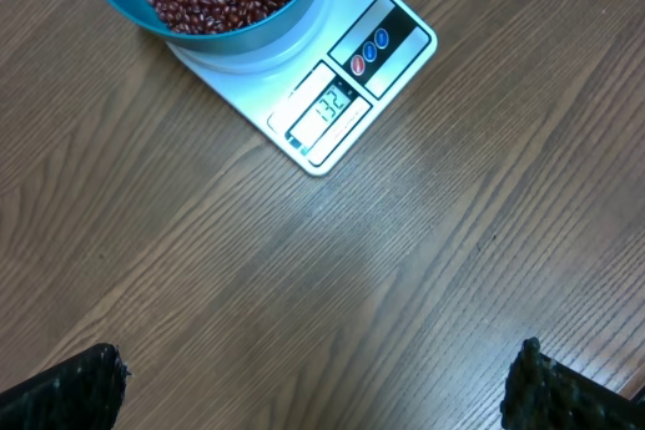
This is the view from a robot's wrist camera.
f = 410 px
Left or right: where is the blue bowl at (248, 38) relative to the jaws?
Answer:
Left, judging by the image.
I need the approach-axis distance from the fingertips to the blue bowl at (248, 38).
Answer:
I'd say 21.4 cm.
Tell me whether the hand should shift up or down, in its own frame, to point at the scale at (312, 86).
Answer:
You'd move up.
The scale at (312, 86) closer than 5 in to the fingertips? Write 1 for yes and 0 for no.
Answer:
0
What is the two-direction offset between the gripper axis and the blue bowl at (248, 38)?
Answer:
Move 4.6 cm left and 6.6 cm up.
